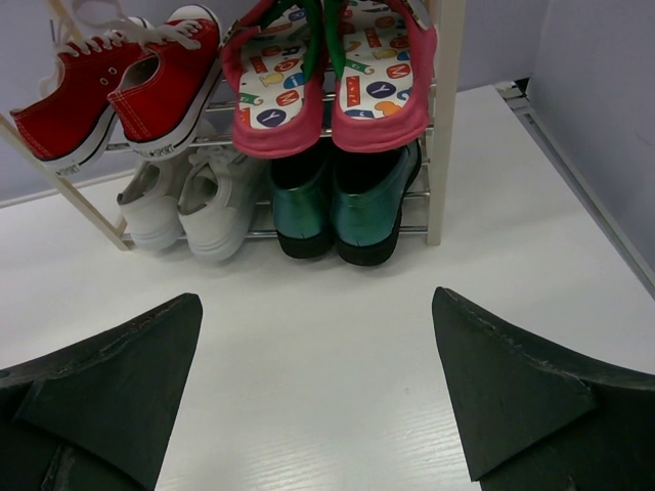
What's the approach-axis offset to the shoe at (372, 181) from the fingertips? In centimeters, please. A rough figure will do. 25cm
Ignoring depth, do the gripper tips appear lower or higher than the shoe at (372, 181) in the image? lower
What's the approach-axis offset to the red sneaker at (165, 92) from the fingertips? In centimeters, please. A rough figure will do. 27cm
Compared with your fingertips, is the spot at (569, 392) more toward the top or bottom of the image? bottom
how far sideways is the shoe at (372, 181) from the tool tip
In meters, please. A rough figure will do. 0.05m right
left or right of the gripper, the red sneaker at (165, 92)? left
